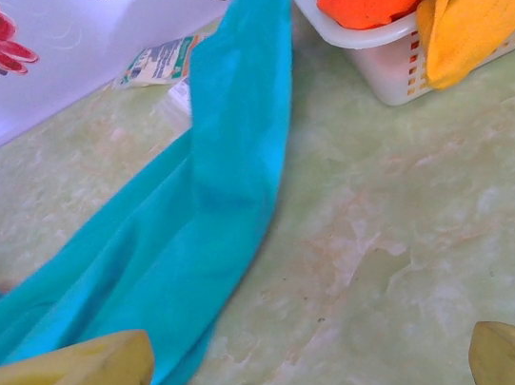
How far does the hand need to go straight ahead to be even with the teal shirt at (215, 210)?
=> 19.4 cm.
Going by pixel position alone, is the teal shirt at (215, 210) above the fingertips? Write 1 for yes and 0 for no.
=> 1.
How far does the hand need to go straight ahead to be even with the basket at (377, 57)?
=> 20.7 cm.
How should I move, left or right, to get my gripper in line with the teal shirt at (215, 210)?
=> Left.
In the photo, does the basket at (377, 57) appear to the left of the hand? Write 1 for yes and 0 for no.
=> 0
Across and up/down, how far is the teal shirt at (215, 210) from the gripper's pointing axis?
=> Left 7.1 cm; down 5.8 cm.
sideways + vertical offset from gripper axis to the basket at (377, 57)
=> Right 5.0 cm; up 5.5 cm.
